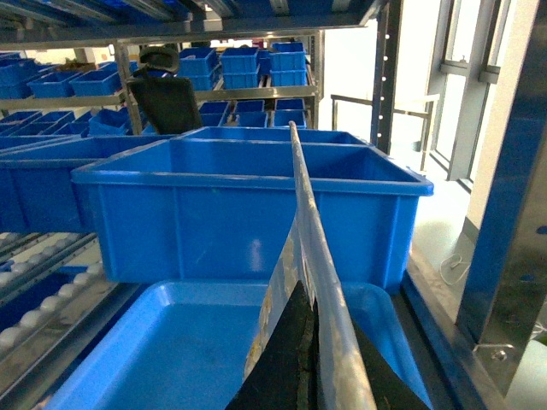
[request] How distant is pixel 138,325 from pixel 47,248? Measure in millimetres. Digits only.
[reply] 411
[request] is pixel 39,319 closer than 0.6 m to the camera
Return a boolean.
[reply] true
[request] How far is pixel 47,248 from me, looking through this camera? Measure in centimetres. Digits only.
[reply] 69.1
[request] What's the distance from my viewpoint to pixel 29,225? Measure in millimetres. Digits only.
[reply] 781
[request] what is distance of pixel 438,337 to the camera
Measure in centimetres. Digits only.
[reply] 39.6
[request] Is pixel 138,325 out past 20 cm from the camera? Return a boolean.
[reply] true
